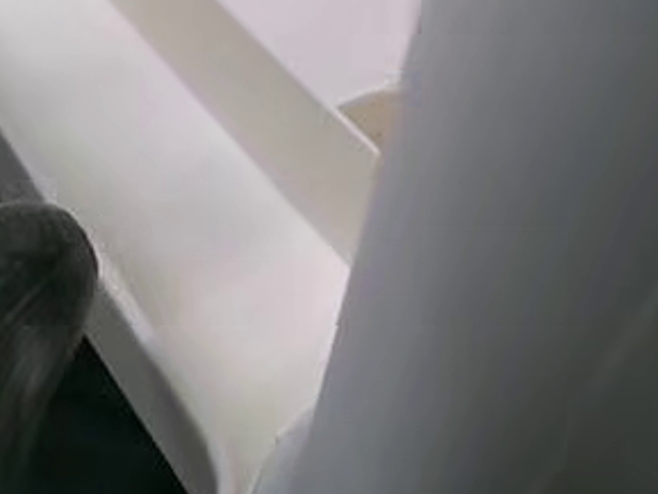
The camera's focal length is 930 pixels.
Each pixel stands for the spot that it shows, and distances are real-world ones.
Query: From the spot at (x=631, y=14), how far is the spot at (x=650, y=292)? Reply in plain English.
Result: Somewhere around 1.9 centimetres.
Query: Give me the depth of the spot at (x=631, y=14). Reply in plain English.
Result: 4.6 centimetres from the camera.
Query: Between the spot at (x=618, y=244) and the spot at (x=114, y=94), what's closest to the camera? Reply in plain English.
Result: Pretty sure it's the spot at (x=618, y=244).
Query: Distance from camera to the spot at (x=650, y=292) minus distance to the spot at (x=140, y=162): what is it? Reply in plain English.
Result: Estimated -8.8 centimetres.
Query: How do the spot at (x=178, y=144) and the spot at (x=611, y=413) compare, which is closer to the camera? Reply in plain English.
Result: the spot at (x=611, y=413)
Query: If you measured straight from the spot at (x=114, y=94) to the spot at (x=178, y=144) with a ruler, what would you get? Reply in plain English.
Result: 1.6 centimetres or so.
